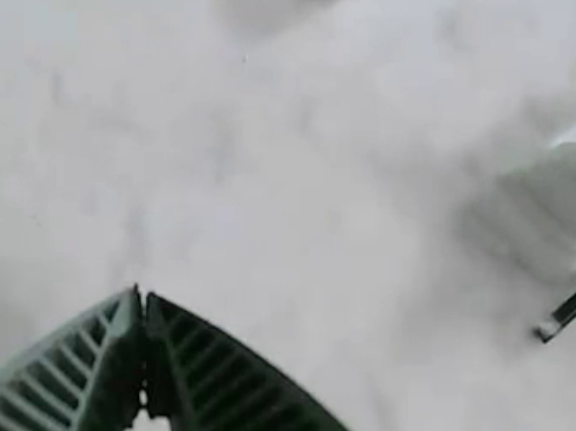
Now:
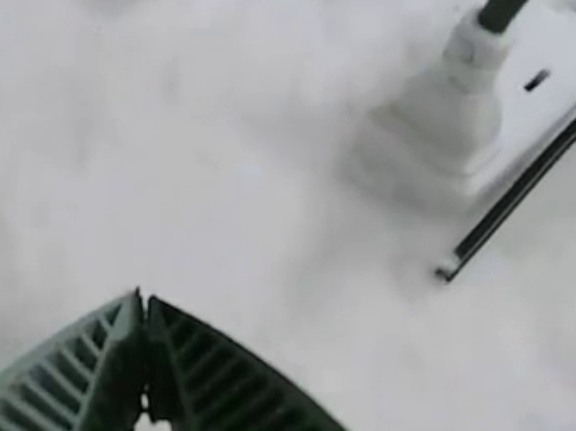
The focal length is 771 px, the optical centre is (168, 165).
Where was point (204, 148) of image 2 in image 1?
[327, 185]
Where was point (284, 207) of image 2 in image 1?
[397, 253]
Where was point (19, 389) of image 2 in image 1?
on the gripper
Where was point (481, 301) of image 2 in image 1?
[572, 367]
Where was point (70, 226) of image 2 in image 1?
[194, 242]
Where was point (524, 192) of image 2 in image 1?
out of view
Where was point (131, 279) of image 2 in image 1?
[247, 299]
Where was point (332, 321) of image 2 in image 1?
[430, 366]
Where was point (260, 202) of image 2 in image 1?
[375, 245]
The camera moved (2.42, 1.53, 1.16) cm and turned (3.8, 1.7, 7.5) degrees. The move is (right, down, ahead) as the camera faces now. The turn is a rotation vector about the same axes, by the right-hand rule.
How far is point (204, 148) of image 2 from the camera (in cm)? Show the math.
In image 1: (327, 185)
Lens distortion: small
Without the rotation = (327, 185) rotated by (-3.8, -1.7, -7.5) degrees = (308, 217)
Parallax in x = 308 - 204 = 104 px
Pixels from centre = 308 - 168 = 140 px
Depth = (focal length × move right - pixels from centre × move ahead) / parallax = (771 × 2.42 - 140 × 1.16) / 104 = (1865.82 - 162.4) / 104 = 1703.42 / 104 = 16.4 cm
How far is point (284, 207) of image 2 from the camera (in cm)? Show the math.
In image 1: (397, 253)
Lens distortion: small
Without the rotation = (397, 253) rotated by (-3.8, -1.7, -7.5) degrees = (387, 275)
Parallax in x = 387 - 284 = 103 px
Pixels from centre = 387 - 168 = 219 px
Depth = (focal length × move right - pixels from centre × move ahead) / parallax = (771 × 2.42 - 219 × 1.16) / 103 = (1865.82 - 254.04) / 103 = 1611.78 / 103 = 15.6 cm
